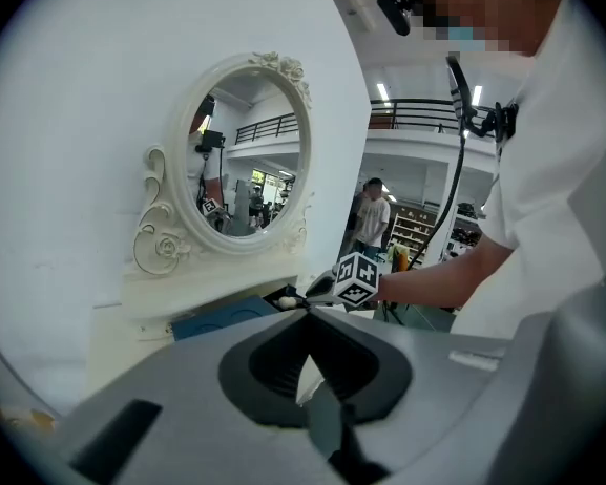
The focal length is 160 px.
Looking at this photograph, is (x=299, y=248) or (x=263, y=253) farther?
(x=299, y=248)

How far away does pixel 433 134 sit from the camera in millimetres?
2015

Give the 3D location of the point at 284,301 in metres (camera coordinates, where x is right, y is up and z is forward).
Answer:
(-0.064, -0.204, 0.524)

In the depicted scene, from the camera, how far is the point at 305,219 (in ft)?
2.569

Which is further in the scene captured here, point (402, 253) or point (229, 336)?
point (402, 253)

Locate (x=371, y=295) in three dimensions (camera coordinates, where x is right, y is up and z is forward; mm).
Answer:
(140, -110, 306)

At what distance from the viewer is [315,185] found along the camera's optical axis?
2.522ft

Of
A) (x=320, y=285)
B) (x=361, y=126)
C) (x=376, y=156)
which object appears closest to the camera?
(x=320, y=285)

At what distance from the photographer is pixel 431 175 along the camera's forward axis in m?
2.894

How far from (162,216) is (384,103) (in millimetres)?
4334

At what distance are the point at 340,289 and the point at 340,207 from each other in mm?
930

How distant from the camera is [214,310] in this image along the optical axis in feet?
1.200

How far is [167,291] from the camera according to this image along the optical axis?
32.1 cm

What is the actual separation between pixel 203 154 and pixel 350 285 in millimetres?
494

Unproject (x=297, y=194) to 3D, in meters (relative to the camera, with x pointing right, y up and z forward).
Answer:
(-0.023, 0.209, 0.672)

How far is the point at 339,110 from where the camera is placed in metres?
0.738

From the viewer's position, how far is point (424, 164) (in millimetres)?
2514

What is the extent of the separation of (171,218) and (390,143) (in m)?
3.597

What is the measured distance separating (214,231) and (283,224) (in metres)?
0.285

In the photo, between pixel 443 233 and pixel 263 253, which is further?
pixel 443 233

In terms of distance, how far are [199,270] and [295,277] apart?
1.230 feet

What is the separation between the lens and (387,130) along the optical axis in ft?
8.309

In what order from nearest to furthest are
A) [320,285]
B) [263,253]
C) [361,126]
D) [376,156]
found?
[320,285] → [263,253] → [361,126] → [376,156]
